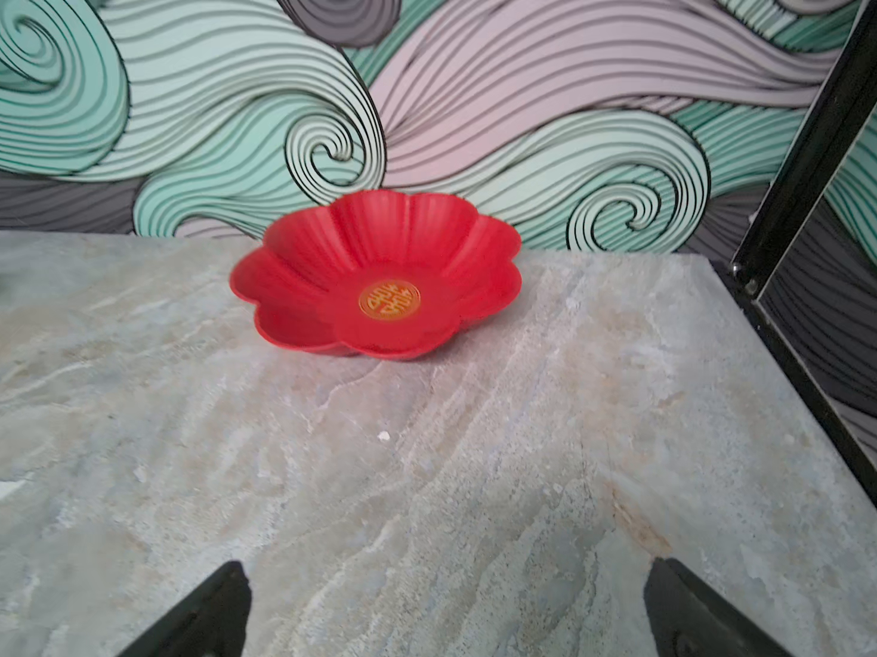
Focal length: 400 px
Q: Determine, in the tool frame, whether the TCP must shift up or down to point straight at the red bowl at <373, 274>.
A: down
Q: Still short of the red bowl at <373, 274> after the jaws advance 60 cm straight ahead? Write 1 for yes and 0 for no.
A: 0
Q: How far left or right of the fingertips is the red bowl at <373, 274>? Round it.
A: 8 cm to the left
